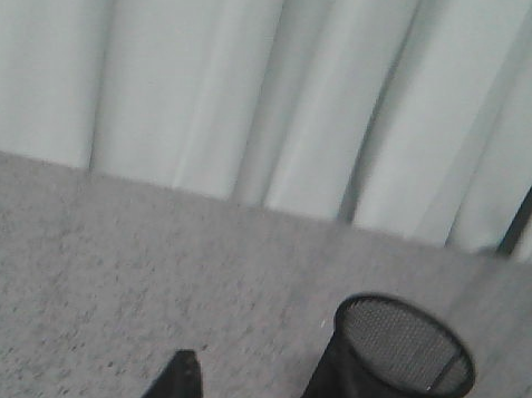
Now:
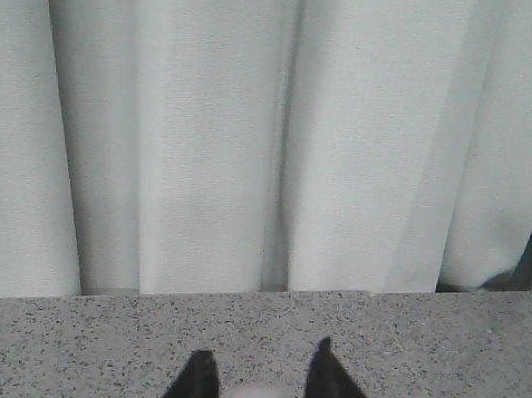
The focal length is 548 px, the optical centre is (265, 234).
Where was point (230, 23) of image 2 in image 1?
[367, 52]
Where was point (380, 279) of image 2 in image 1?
[413, 226]
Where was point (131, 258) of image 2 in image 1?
[267, 181]
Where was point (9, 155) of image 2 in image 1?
[233, 103]
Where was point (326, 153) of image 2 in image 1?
[398, 137]
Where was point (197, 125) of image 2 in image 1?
[335, 105]
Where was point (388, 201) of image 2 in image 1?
[429, 173]
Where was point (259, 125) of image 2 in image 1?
[365, 112]
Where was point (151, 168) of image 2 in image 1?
[300, 126]
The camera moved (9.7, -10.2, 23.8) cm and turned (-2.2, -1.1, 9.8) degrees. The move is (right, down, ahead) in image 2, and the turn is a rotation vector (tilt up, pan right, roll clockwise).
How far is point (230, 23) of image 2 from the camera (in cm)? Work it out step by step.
Match in image 1: (367, 52)
Lens distortion: small
Without the rotation = (367, 52) rotated by (2.2, 1.1, -9.8) degrees = (344, 12)
Shift in x = 344 − 230 = 114 px
Pixels from centre = 344 − 265 = 79 px
Depth = (focal length × move right − pixels from centre × move ahead) / shift = (548 × 9.7 − 79 × 23.8) / 114 = (5315.6 − 1880.2) / 114 = 3435.4 / 114 = 30.1 cm
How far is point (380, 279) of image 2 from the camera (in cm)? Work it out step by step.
Match in image 1: (413, 226)
Lens distortion: small
Without the rotation = (413, 226) rotated by (2.2, 1.1, -9.8) degrees = (419, 179)
Shift in y = 179 − 279 = -100 px
Pixels from centre = 179 − 234 = -55 px
Depth = (focal length × move down − pixels from centre × move ahead) / shift = (548 × (-10.2) − (-55) × 23.8) / (-100) = (-5589.6 − (-1309)) / (-100) = -4280.6 / (-100) = 42.8 cm
